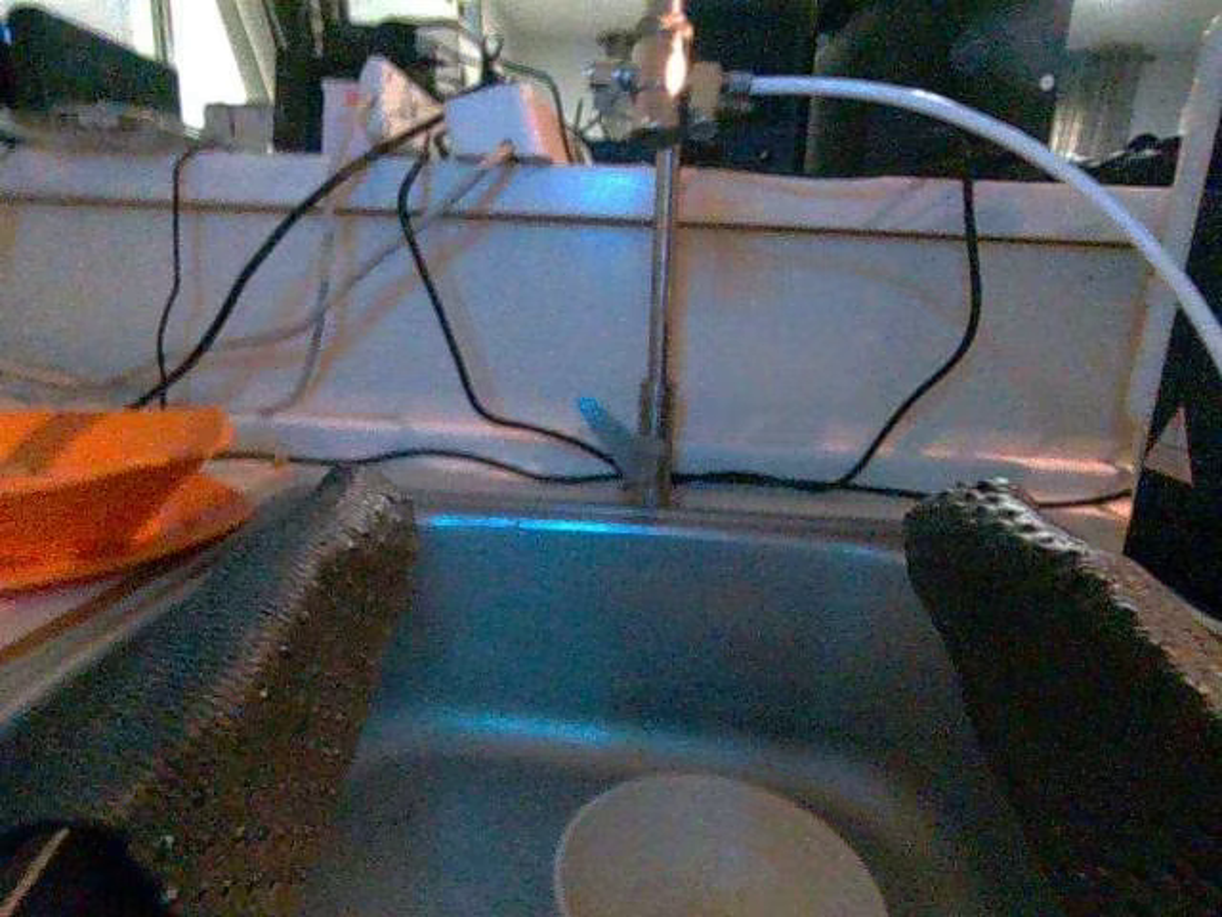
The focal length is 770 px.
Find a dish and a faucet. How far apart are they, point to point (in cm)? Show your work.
Dish: at (718, 851), depth ≈ 40.6 cm
Faucet: at (659, 289), depth ≈ 51.1 cm
Difference across the image ≈ 32.2 cm
Depth difference = 51.1 - 40.6 = 10.5 cm
Total distance = √(difference across the image² + depth difference²) = √(32.2² + 10.5²) = 33.9 cm
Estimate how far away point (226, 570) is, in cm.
7.3
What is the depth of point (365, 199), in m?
0.536
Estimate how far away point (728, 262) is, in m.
0.543
